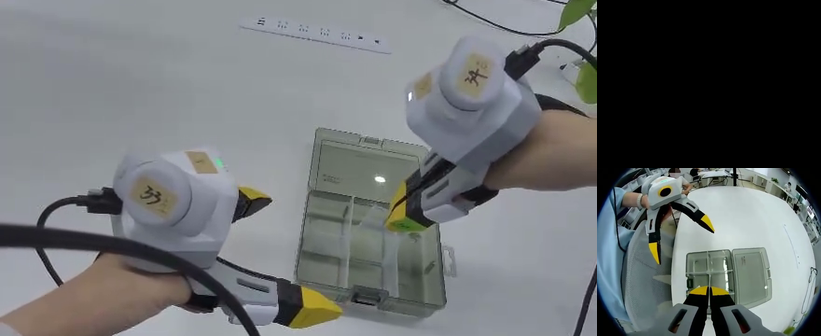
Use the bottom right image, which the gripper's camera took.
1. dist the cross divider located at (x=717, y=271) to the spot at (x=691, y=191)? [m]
0.67 m
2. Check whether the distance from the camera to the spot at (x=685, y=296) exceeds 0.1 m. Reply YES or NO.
YES
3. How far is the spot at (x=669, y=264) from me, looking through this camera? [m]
0.26 m
